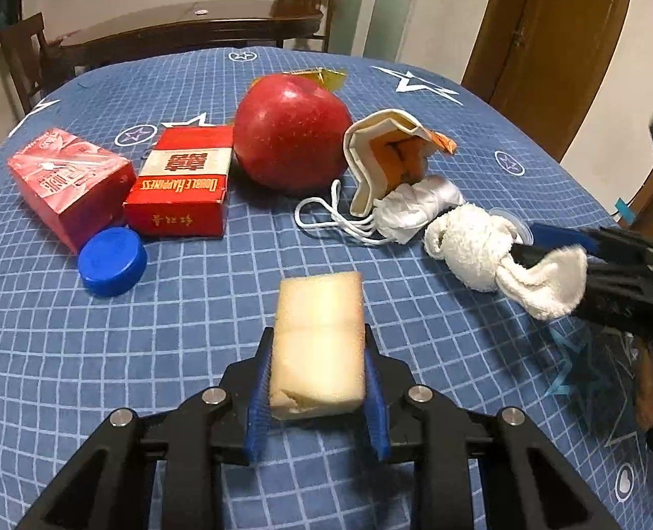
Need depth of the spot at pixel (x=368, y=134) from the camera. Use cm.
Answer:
roughly 15.9 centimeters
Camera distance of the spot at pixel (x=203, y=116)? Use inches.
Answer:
roughly 9.9 inches
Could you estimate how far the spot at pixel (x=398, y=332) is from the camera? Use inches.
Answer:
roughly 5.6 inches
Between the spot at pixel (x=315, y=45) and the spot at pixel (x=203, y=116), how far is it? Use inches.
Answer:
roughly 79.6 inches
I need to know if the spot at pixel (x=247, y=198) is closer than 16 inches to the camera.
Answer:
yes
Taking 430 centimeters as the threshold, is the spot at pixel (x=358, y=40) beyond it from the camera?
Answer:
no
